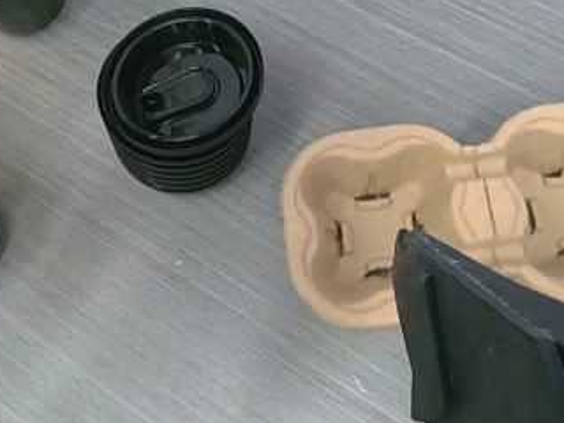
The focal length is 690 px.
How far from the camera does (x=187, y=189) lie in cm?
42.5

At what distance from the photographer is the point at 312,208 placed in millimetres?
389

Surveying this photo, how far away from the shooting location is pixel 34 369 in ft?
1.41

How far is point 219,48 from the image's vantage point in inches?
15.34

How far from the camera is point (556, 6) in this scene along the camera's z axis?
46.8cm

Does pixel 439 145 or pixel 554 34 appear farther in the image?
pixel 554 34

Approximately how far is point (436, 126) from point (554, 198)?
0.271 feet

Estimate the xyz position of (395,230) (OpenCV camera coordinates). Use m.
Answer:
(0.066, 0.010, 0.419)

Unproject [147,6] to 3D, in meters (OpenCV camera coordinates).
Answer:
(-0.097, -0.148, 0.482)

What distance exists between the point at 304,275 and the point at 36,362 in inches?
7.42

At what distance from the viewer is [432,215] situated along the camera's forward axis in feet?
1.31

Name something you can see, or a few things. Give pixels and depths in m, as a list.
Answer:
- cardboard carrier [499,208]: 0.375 m

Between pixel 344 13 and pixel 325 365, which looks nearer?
pixel 325 365

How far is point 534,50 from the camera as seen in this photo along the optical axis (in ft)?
1.52

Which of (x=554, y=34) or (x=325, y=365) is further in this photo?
(x=554, y=34)

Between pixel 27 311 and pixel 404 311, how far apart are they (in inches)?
13.91

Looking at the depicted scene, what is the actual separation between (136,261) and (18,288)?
0.266 ft

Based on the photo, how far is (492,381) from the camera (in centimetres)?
10.3
